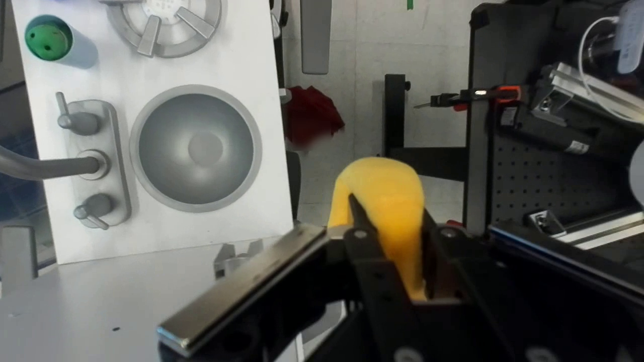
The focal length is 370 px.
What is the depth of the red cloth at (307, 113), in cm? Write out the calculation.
Physical size ≈ 20.0 cm
Opposite edges: (295, 87), (318, 136)
Size in the image = √((318 - 295)² + (136 - 87)²) = 54 px
Distance = focal length · physical size / size in the image = 370 · 20.0 / 54 = 137.0 cm
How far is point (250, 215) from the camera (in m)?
0.483
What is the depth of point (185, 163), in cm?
48.5
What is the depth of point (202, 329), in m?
0.083
